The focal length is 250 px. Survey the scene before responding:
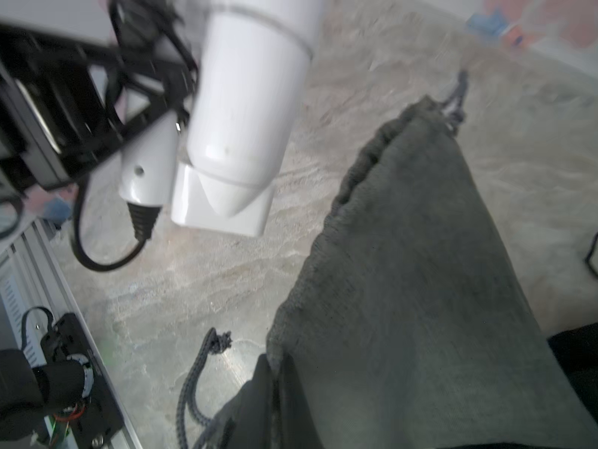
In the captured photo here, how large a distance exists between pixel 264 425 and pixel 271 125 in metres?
0.109

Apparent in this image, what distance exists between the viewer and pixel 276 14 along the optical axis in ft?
0.333

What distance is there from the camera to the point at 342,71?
404 millimetres

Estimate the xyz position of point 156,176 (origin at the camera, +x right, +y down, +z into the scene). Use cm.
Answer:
(-7.9, -2.5, 13.3)

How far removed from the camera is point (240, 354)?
0.319m

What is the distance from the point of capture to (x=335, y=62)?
16.18 inches

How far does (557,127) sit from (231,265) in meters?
0.441

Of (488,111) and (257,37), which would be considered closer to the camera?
(257,37)

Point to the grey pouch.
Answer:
(421, 272)

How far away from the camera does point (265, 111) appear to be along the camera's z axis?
0.383 feet

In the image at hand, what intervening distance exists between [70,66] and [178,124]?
0.047m

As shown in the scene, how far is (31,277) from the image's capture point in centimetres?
42.4

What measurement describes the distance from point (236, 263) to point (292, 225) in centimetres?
9.4

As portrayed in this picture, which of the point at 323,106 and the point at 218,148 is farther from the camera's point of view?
the point at 323,106

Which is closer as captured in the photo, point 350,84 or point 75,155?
point 75,155

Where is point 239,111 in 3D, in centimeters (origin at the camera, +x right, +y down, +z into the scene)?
(-2.8, -4.9, 11.4)

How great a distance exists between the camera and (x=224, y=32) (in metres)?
0.104

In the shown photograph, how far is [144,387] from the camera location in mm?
328
